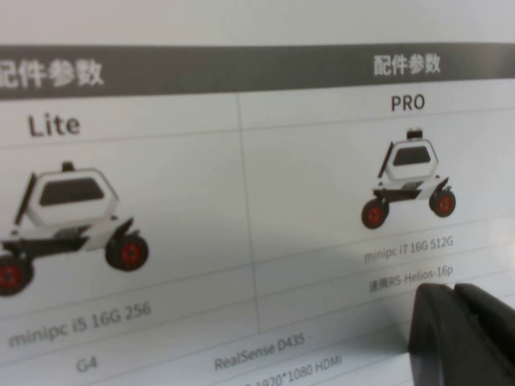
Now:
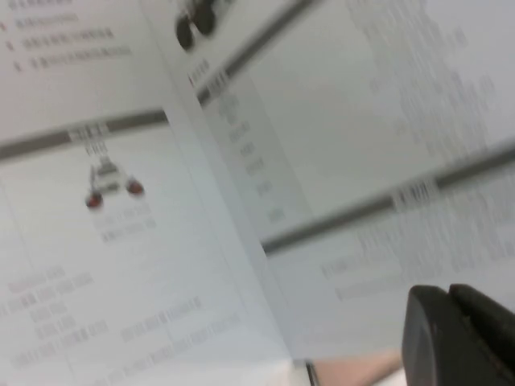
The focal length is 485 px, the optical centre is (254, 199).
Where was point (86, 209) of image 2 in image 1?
[361, 226]
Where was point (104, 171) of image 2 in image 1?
[406, 159]
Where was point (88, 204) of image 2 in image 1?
[365, 217]
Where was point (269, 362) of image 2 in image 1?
out of view
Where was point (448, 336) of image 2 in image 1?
on the gripper
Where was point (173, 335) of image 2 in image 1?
out of view
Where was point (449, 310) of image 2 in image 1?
on the gripper
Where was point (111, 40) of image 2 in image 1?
out of view
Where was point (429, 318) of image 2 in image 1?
on the gripper
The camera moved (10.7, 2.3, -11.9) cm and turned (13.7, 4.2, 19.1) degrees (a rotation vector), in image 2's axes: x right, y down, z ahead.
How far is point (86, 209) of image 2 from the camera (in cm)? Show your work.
Same point in image 1: (361, 226)
Lens distortion: small
Without the rotation = (361, 226) rotated by (-13.7, -4.2, -19.1) degrees = (350, 311)
Disparity in x = 350 - 86 = 264 px
Pixels from centre = 350 - 254 = 96 px
Depth = (focal length × move right - pixels from centre × move ahead) / disparity = (485 × 10.7 - 96 × (-11.9)) / 264 = (5189.5 - (-1142.4)) / 264 = 6331.9 / 264 = 24.0 cm
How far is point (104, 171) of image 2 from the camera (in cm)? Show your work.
Same point in image 1: (406, 159)
Lens distortion: small
Without the rotation = (406, 159) rotated by (-13.7, -4.2, -19.1) degrees = (366, 232)
Disparity in x = 366 - 104 = 262 px
Pixels from centre = 366 - 254 = 112 px
Depth = (focal length × move right - pixels from centre × move ahead) / disparity = (485 × 10.7 - 112 × (-11.9)) / 262 = (5189.5 - (-1332.8)) / 262 = 6522.3 / 262 = 24.9 cm
